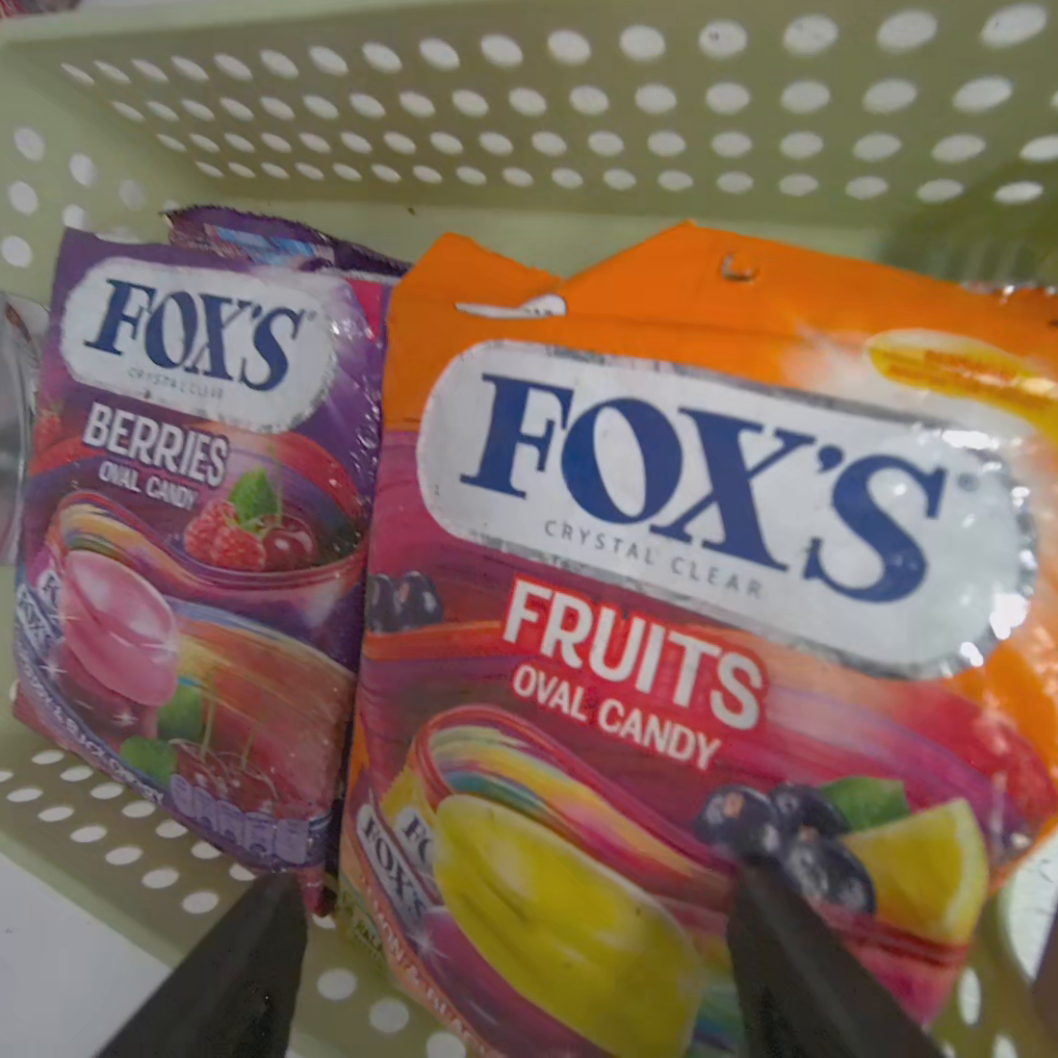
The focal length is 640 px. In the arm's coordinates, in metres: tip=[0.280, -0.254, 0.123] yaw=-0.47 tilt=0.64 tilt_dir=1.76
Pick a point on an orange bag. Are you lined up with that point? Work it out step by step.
Orange bag: pixel (705, 553)
Spot straight below the gripper: (530, 837)
Error right in the image ≈ 0.029 m
Error up in the image ≈ 0.046 m
Image right, in the arm's axes = (cos(yaw), sin(yaw)) = (cos(-0.47), sin(-0.47)) = (0.892, -0.453)
Image up, in the arm's axes = (-sin(yaw), cos(yaw)) = (0.453, 0.892)
Move = error right · image right + error up · image up = 0.029 · (0.892, -0.453) + 0.046 · (0.453, 0.892) = (0.047, 0.028) m
Target = tip + move = (0.280, -0.254) + (0.047, 0.028) = (0.327, -0.226) m
Distance to move = √(0.047² + 0.028²) = 0.055 m
Lined up (within 0.02 m)? 0.055 ≥ 0.02, so no
